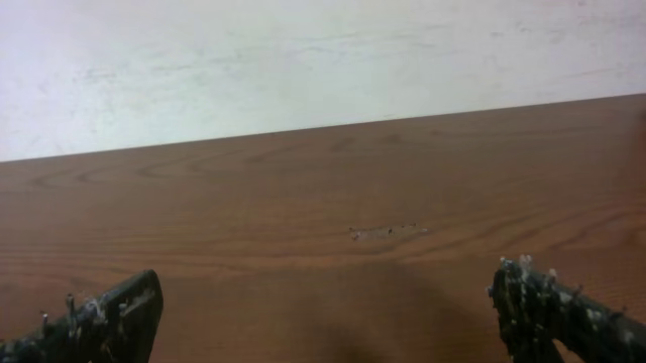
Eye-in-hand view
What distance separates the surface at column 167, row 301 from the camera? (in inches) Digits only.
12.3
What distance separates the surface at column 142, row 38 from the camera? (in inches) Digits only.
21.5
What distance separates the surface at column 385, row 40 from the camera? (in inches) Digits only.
21.3
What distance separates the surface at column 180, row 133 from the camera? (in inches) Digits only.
25.2
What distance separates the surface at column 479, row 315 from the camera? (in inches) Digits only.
10.3
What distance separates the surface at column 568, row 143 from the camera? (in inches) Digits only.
18.5
